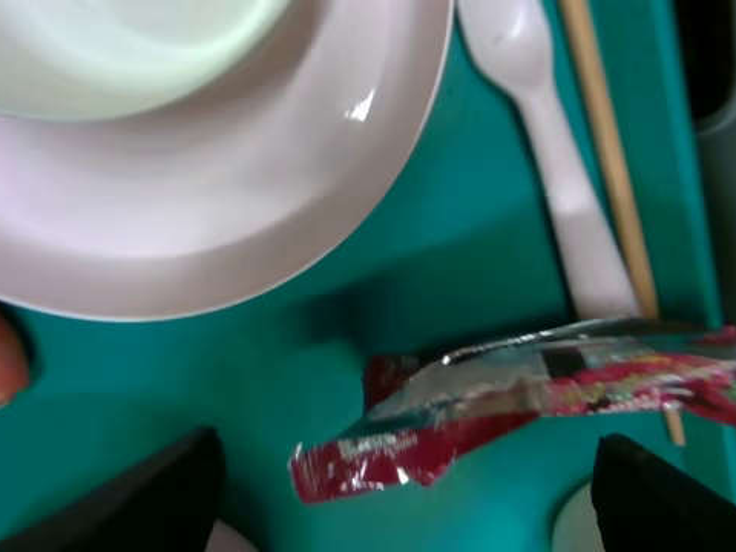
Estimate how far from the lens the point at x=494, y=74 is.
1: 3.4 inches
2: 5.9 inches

2

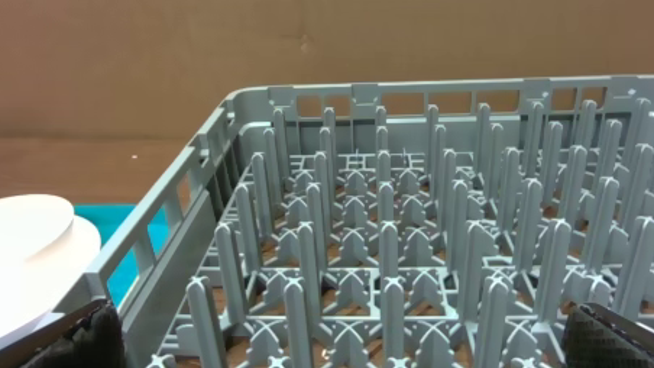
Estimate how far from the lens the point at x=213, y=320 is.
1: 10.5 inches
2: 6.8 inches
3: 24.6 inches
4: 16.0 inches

1

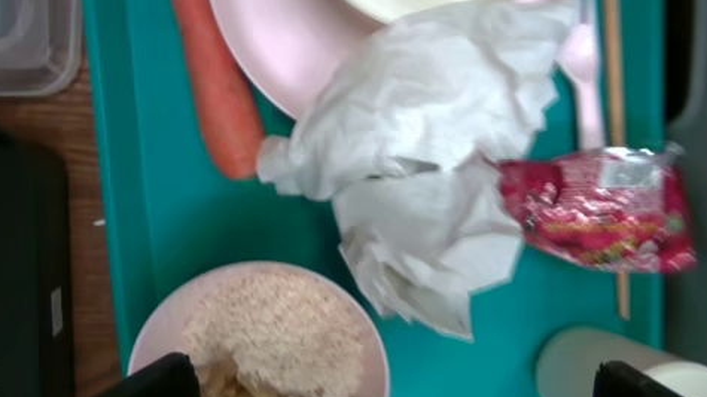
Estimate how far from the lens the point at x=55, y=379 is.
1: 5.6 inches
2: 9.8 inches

2

